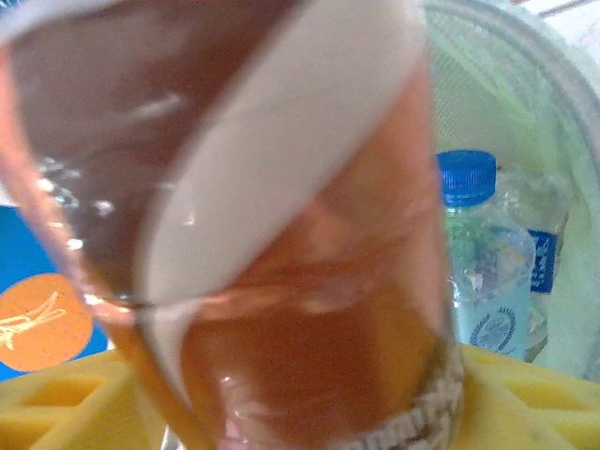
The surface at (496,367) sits 0.075 m from the camera.
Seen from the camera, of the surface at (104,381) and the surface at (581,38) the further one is the surface at (581,38).
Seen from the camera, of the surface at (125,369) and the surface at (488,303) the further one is the surface at (488,303).
